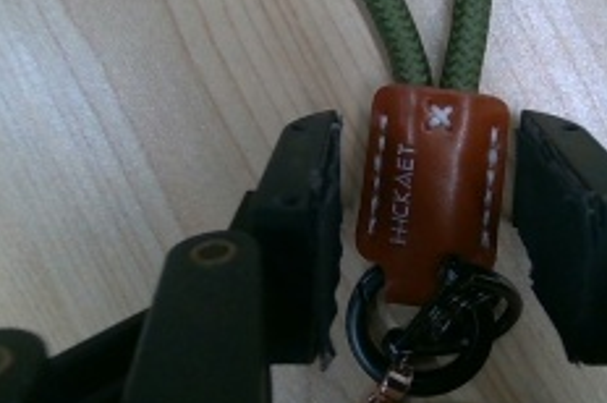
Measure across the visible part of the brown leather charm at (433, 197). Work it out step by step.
True size ≈ 2.2 cm
Endpoints: (363, 190), (501, 204)
Apparent size = √((501 - 363)² + (204 - 190)²) = 139 px
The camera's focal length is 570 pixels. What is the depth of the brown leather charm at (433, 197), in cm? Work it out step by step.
Depth = focal length × true size / apparent size = 570 × 2.2 / 139 = 9.0 cm
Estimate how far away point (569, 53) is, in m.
0.110
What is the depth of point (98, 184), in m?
0.115
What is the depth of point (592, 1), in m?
0.110
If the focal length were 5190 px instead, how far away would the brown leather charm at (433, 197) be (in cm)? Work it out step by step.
Depth = focal length × true size / apparent size = 5190 × 2.2 / 139 = 82.1 cm
